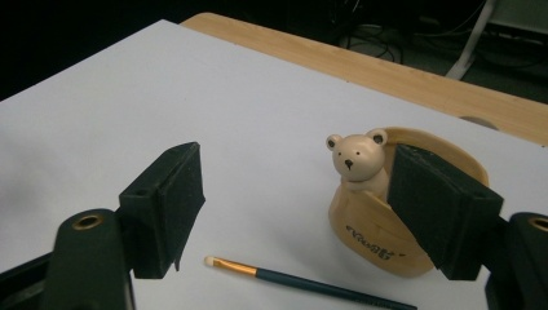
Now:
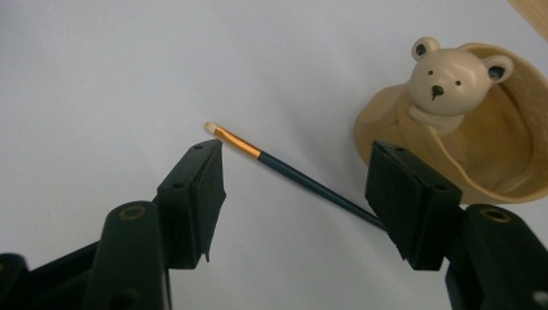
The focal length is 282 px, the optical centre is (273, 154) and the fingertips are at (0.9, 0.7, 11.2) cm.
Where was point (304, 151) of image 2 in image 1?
[294, 257]
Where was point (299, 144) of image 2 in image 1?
[287, 252]
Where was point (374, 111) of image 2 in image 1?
[335, 201]
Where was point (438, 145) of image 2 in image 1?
[378, 202]
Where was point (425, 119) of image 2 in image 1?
[359, 187]
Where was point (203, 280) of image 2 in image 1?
out of view
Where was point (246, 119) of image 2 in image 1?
[238, 244]
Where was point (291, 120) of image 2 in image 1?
[275, 234]
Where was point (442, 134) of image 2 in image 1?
[377, 194]
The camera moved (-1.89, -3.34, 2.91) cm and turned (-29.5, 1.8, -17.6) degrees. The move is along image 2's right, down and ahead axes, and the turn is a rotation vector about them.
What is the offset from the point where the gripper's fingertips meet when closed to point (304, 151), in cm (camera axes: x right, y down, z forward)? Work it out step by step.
Match in image 1: (294, 257)
Lens distortion: small
Corrected for the turn = (294, 257) rotated by (29.5, -1.8, 17.6) degrees = (276, 109)
Disparity in y = 109 - 151 = -42 px
Pixels from centre = 109 - 154 = -45 px
Depth = (focal length * move down - pixels from centre * move ahead) / disparity = (282 * (-3.34) - (-45) * 2.91) / (-42) = (-941.88 - (-130.95)) / (-42) = -810.93 / (-42) = 19.3 cm
Right of the camera = (x - centre x) * depth / focal length = (304 - 273) * 19.3 / 282 = 2.1 cm
Down from the camera = (y - centre y) * depth / focal length = (151 - 154) * 19.3 / 282 = -0.2 cm
Offset = (right, down, depth) - fingertips = (2.1, -0.2, 19.3) - (0.9, 0.7, 11.2) = (1.2, -0.9, 8.1) cm
Between the fingers? no
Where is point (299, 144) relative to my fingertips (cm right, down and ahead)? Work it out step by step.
Match in image 1: (287, 252)
Lens distortion: small
Corrected for the turn = (287, 252) rotated by (29.5, -1.8, 17.6) degrees = (271, 103)
Disparity in y = 103 - 144 = -41 px
Pixels from centre = 103 - 154 = -51 px
Depth = (focal length * move down - pixels from centre * move ahead) / disparity = (282 * (-3.34) - (-51) * 2.91) / (-41) = (-941.88 - (-148.41)) / (-41) = -793.47 / (-41) = 19.4 cm
Right of the camera = (x - centre x) * depth / focal length = (299 - 273) * 19.4 / 282 = 1.8 cm
Down from the camera = (y - centre y) * depth / focal length = (144 - 154) * 19.4 / 282 = -0.7 cm
Offset = (right, down, depth) - fingertips = (1.8, -0.7, 19.4) - (0.9, 0.7, 11.2) = (0.9, -1.4, 8.2) cm
Between the fingers? no
